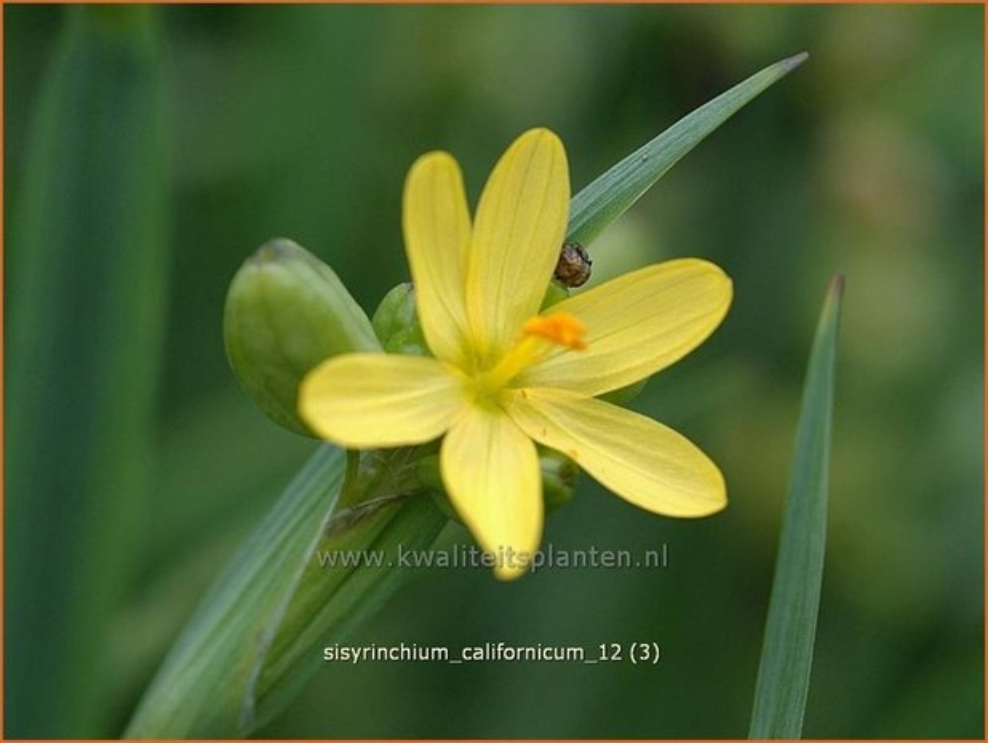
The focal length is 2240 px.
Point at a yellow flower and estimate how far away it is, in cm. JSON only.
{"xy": [523, 357], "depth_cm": 11.6}
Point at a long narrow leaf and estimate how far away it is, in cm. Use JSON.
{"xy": [801, 548], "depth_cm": 11.1}
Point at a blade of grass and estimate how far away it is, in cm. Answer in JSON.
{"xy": [80, 365], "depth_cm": 13.9}
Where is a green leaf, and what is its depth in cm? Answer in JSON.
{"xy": [662, 155], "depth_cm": 11.5}
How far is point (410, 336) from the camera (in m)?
0.115
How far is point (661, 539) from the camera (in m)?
0.179
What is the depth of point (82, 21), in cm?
13.5
